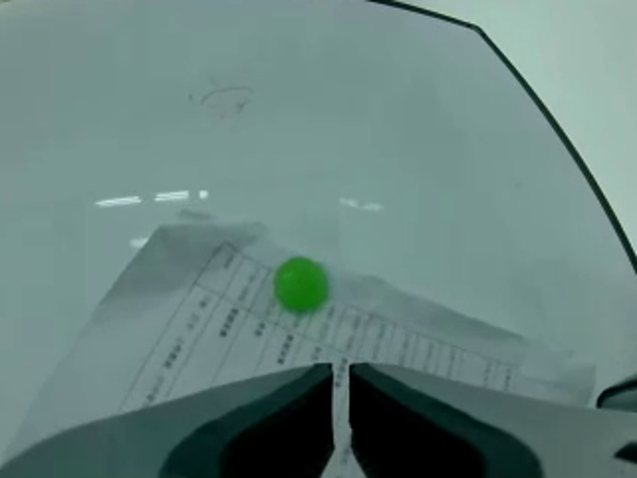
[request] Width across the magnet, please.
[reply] I'd put it at 3.0 cm.
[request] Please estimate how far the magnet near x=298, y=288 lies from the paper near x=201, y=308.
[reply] About 5.3 cm apart.
